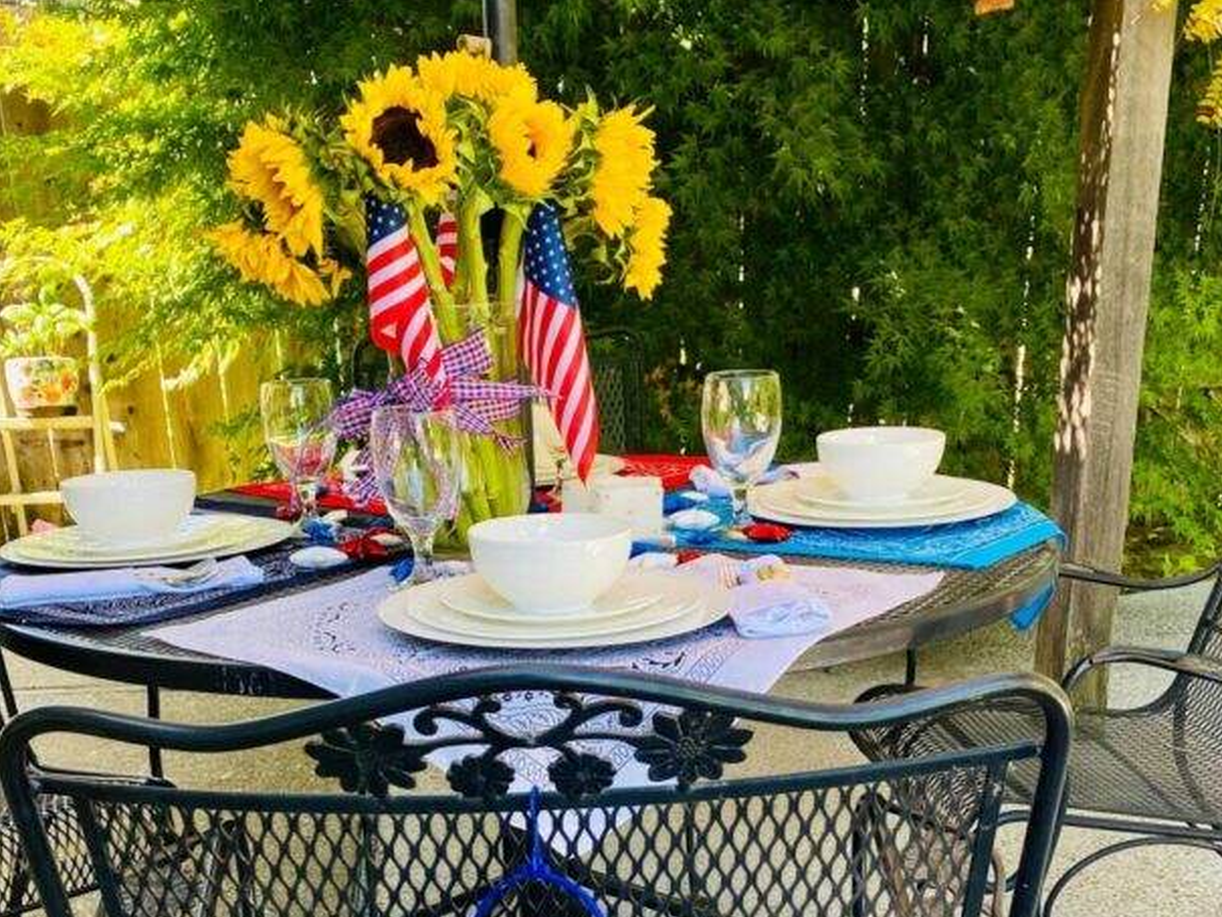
In camera coordinates, the blue napkin seen at (913, 546) has a depth of 1.91 m.
The physical width of the sunflower bouquet comes out to 0.40 m.
Of the two, the white dinner plate seen at (520, 641) and the sunflower bouquet, the one nearest the camera is the white dinner plate.
The estimate for the length of the white dinner plate seen at (520, 641) is 0.27 m.
